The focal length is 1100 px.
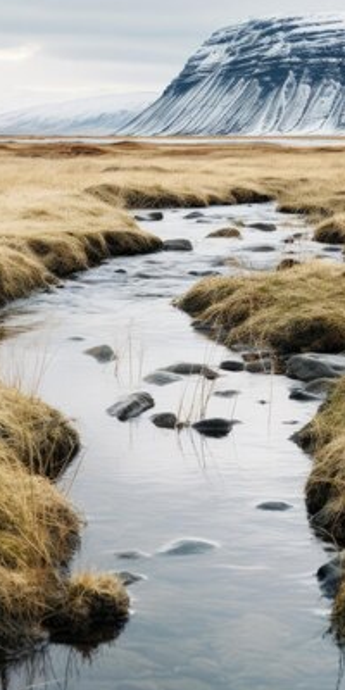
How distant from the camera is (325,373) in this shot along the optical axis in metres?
15.3

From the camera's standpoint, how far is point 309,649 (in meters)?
7.58

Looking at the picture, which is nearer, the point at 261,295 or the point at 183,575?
the point at 183,575

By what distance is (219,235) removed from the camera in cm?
3288

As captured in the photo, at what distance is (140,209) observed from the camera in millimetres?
42077

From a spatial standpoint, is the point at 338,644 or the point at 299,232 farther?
the point at 299,232

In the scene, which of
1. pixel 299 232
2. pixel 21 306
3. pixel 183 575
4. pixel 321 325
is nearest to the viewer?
pixel 183 575

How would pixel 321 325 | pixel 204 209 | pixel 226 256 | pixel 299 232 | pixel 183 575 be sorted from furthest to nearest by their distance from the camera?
pixel 204 209, pixel 299 232, pixel 226 256, pixel 321 325, pixel 183 575

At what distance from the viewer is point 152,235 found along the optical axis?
102ft

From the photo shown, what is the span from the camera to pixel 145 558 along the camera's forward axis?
8.96m

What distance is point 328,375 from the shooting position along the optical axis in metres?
15.2

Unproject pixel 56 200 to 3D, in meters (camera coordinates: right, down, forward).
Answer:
(-3.63, -4.50, 34.01)

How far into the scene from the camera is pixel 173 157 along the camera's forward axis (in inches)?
3085

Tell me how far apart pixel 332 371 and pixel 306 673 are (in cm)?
837

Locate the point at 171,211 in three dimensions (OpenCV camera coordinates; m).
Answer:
(-0.03, -5.18, 42.32)

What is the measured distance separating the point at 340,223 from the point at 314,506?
2272 centimetres

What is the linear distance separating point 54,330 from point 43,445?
7.69 meters

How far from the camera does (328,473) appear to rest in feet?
34.0

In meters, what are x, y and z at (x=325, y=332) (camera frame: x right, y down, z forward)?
(2.41, -0.21, 17.36)

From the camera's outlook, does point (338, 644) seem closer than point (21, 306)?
Yes

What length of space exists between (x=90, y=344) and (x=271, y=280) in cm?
445

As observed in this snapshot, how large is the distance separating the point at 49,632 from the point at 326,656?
1.95 metres

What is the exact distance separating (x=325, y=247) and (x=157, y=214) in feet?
34.8
